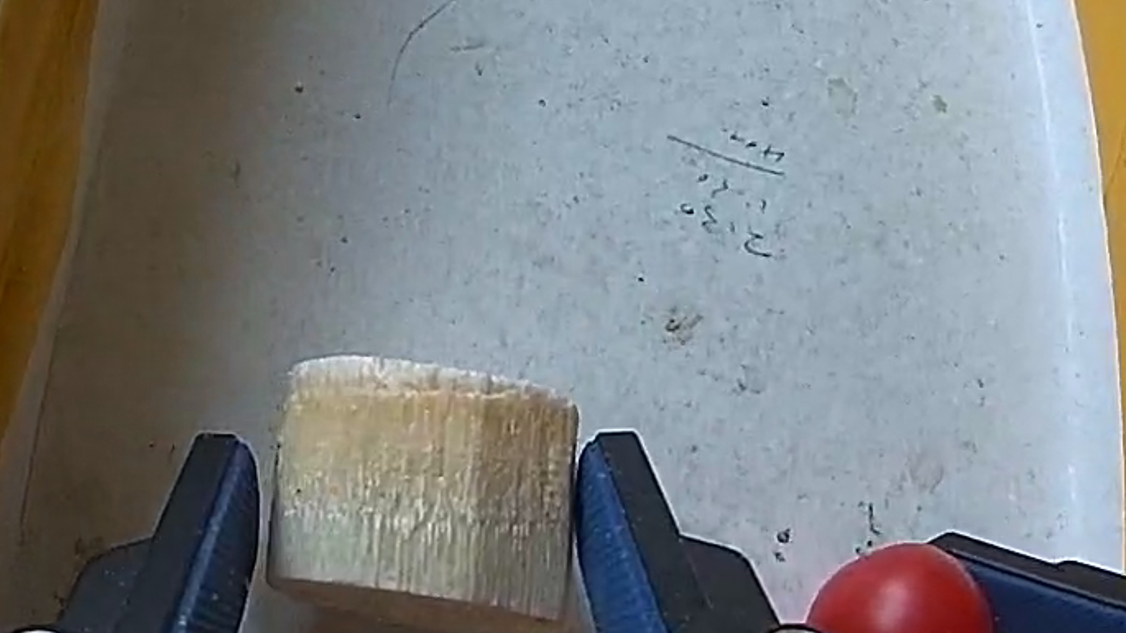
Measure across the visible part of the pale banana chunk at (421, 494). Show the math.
True span ≈ 3.5 cm
Opposite edges: (272, 476), (569, 512)
Apparent span = √((569 - 272)² + (512 - 476)²) = 299 px
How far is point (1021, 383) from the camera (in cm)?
16.3
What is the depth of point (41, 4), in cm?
11.3
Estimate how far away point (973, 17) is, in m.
0.190
